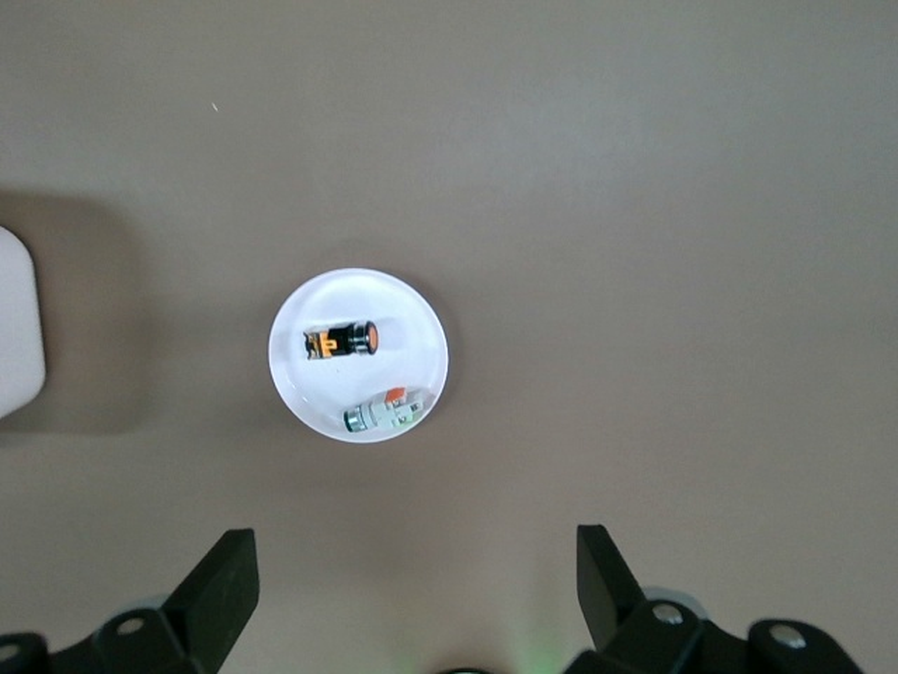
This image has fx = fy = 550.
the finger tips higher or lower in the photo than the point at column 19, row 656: higher
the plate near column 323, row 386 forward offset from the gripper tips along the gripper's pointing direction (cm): 41
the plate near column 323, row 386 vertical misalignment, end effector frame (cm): down: 4
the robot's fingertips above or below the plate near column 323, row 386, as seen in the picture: below
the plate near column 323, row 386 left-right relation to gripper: left
